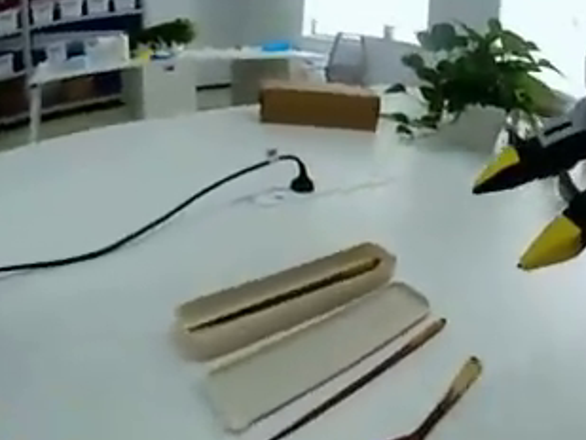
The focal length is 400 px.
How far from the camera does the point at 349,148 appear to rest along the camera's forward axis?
2.790 ft

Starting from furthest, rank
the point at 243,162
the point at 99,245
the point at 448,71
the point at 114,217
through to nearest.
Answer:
the point at 448,71, the point at 243,162, the point at 114,217, the point at 99,245

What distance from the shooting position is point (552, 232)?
228 millimetres

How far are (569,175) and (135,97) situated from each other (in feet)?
9.84

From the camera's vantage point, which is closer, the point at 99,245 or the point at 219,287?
the point at 219,287

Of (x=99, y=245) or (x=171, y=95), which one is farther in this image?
(x=171, y=95)

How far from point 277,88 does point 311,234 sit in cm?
57.5

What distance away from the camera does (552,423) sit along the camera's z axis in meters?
0.26

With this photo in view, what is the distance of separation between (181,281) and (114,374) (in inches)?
5.34

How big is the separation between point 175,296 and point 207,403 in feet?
0.44

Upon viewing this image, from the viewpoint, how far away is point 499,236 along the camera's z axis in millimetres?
557

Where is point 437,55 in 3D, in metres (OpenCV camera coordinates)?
(0.398, -0.463, 0.998)

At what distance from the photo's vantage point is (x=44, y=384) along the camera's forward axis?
0.26m

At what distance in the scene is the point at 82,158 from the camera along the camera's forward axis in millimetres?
735

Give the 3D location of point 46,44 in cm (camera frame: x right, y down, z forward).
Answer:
(-312.2, -242.0, 415.7)

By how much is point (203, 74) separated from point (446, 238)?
483.0 cm

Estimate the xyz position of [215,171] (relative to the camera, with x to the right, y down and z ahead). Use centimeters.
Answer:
(-13.3, -8.5, 68.1)

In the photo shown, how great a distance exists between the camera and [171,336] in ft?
1.08

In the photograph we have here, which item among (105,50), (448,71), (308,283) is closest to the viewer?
(308,283)

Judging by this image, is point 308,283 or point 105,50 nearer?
point 308,283

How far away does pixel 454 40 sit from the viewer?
93.8 centimetres

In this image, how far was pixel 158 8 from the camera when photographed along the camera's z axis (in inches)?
184.29

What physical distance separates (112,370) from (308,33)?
15.221 feet
